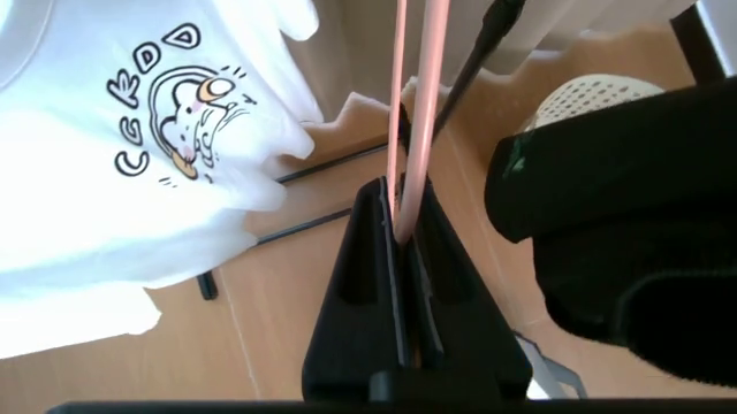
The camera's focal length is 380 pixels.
Report the depth value at the spot at pixel x=720, y=38.
[1] 23.7 centimeters [2] 112.2 centimeters [3] 244.5 centimeters [4] 51.5 centimeters
[2]
From where the camera sits, does the spot at pixel x=356, y=151 lie nearer than the spot at pixel x=167, y=263?
[1] No [2] Yes
[1]
Does the camera see the spot at pixel x=17, y=174 from a shorter distance than the spot at pixel x=233, y=234?
[1] No [2] Yes
[2]
